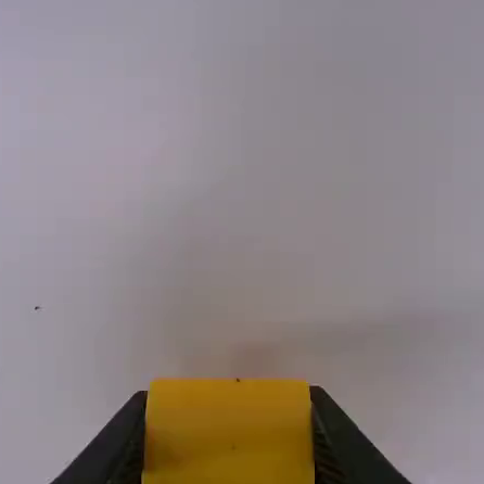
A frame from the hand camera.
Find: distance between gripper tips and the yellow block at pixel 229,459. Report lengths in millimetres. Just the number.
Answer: 20
